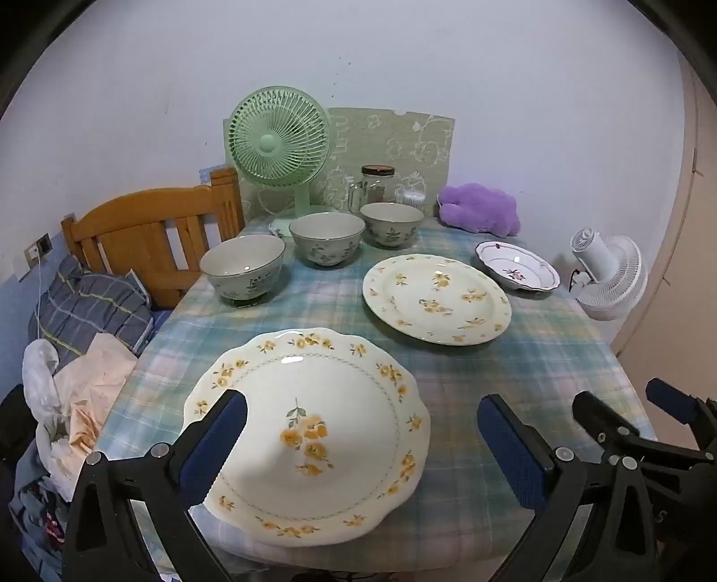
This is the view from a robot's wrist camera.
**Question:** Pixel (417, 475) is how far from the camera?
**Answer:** 17.1 centimetres

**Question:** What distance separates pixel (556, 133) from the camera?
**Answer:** 50.4 centimetres

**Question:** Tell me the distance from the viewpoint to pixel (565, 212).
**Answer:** 65.2 centimetres

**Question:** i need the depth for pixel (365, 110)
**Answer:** 53.6 centimetres

